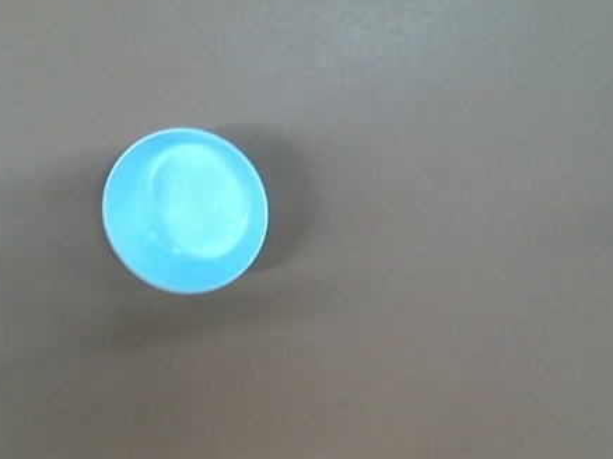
The distance from the camera to the light blue bowl is 43.3 cm.
Side to side, the width of the light blue bowl is about 12.2 cm.
